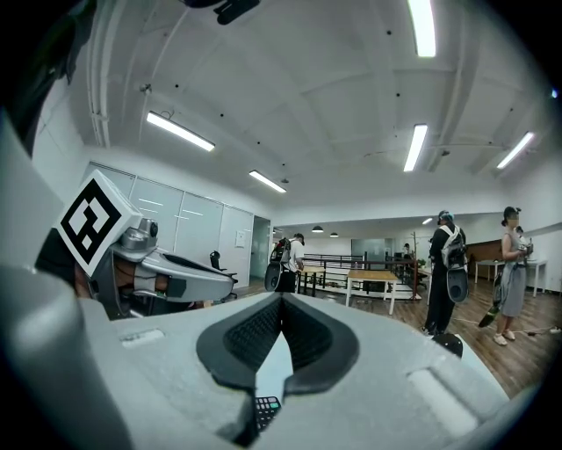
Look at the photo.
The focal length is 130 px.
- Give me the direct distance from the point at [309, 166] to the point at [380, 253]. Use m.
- 5.51 metres
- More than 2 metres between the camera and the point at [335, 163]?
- Yes
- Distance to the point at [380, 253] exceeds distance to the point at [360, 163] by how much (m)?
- 2.52 metres
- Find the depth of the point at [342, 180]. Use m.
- 3.94 metres
